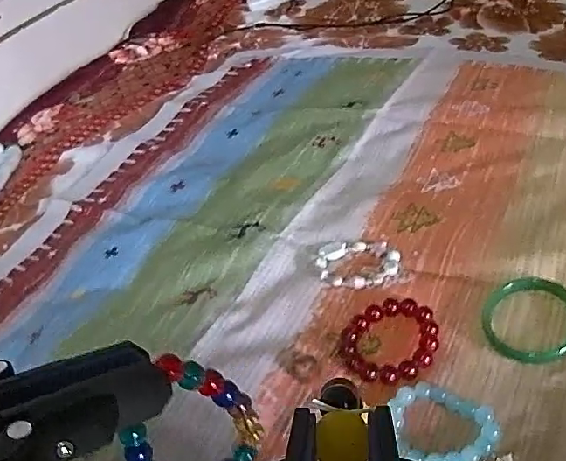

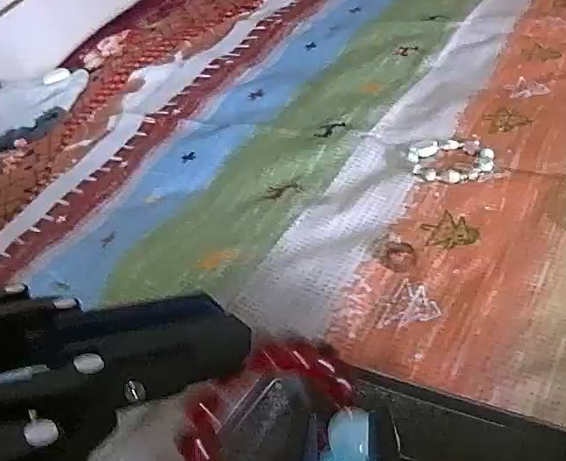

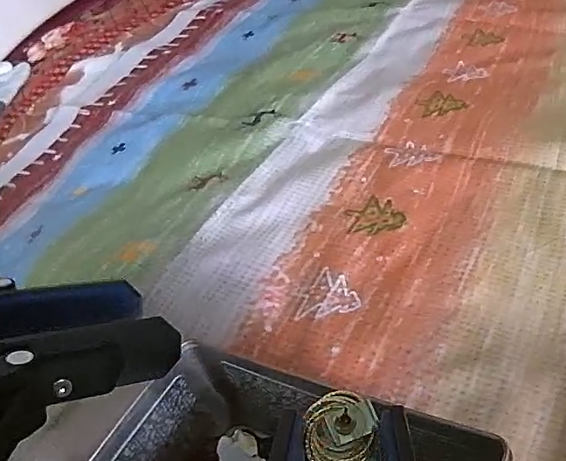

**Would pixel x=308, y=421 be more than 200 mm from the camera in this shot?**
no

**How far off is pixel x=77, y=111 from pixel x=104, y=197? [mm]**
about 218 mm

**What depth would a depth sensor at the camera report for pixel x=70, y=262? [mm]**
about 382 mm

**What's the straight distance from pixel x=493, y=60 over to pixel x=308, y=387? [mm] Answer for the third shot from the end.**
about 543 mm

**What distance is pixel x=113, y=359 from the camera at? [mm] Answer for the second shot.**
about 120 mm

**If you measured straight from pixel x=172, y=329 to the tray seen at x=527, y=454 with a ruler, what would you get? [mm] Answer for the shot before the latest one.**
about 128 mm

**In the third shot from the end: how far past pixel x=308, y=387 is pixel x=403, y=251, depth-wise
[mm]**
about 83 mm

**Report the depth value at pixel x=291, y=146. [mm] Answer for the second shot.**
about 473 mm

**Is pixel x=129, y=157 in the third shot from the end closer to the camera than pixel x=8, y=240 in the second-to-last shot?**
no

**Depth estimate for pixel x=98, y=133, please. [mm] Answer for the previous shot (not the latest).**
about 643 mm

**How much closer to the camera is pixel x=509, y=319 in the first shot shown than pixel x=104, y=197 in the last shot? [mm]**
95 mm

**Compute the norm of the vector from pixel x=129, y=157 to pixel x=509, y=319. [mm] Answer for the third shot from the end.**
about 516 mm

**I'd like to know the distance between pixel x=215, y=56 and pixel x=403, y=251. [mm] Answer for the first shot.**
about 599 mm

